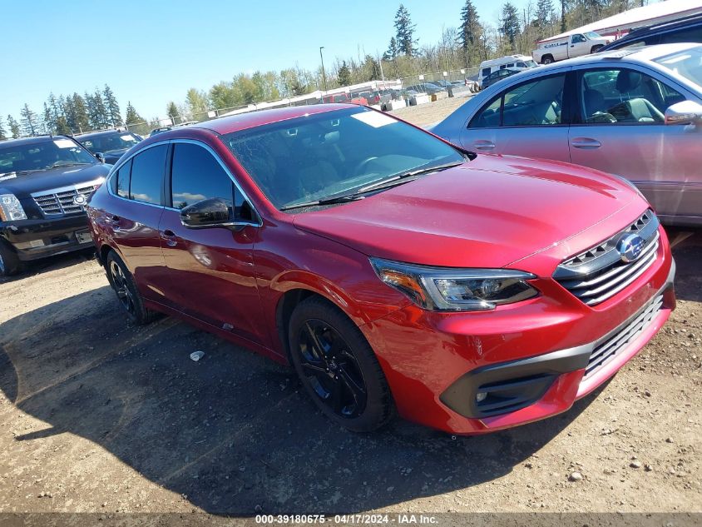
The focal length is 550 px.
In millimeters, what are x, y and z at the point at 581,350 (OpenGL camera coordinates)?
(1003, -376, -2370)

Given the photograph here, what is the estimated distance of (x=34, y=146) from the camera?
946cm

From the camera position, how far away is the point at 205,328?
4.11 metres

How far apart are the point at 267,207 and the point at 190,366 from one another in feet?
5.85

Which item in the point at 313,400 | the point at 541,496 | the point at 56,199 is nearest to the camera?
the point at 541,496

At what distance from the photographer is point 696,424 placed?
2.64 meters

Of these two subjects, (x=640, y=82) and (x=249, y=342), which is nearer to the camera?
(x=249, y=342)

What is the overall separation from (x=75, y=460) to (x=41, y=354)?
224 cm

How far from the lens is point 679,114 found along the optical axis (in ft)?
13.4

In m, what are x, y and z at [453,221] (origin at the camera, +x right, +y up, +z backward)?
(0.51, 0.20, -2.68)

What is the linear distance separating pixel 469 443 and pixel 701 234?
3.45 m

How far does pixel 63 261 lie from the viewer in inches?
355

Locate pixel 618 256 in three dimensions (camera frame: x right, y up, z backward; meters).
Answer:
(1.25, 0.04, -2.56)

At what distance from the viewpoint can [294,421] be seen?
3.28 m

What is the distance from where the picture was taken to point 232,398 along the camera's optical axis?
3697 mm

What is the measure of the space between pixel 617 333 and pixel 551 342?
0.47m

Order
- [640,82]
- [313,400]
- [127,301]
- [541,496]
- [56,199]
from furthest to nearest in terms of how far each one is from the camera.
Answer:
[56,199], [127,301], [640,82], [313,400], [541,496]

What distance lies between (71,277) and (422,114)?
25.1 meters

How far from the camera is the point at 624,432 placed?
2.67m

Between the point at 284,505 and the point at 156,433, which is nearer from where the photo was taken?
the point at 284,505

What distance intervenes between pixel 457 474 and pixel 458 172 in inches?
71.0

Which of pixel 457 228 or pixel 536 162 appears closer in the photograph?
pixel 457 228

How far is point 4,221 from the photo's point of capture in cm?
800
